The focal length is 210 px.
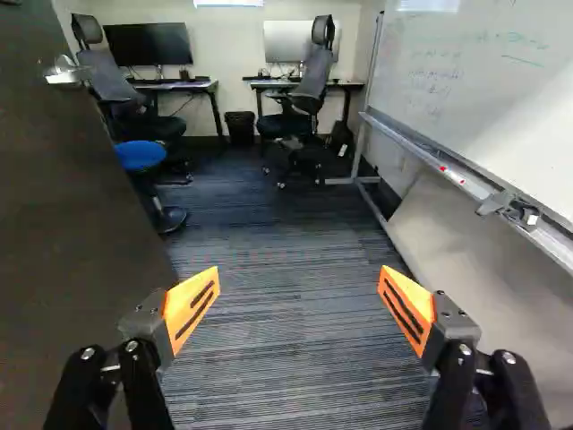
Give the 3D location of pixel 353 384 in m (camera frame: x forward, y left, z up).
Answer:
(0.836, -0.231, -0.634)

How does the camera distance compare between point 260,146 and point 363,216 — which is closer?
point 363,216

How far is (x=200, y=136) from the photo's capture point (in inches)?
116.01

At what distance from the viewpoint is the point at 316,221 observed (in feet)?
5.367

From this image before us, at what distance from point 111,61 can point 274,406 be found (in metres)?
2.634

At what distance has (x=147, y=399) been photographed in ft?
0.272

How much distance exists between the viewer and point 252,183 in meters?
2.104

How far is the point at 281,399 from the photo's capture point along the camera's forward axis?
798mm

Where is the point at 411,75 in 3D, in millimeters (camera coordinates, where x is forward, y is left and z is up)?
(1079, -597, 760)

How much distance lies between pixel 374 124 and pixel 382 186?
28.64 inches

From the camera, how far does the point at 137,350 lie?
0.333ft

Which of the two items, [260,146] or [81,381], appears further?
[260,146]

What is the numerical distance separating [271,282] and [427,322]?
45.07 inches

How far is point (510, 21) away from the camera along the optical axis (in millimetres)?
589

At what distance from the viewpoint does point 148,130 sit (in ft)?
5.636

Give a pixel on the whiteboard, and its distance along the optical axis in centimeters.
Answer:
(528, 134), 57.7 centimeters

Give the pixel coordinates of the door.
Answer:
(72, 223)

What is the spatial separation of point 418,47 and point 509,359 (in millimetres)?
1388

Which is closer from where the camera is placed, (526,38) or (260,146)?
(526,38)
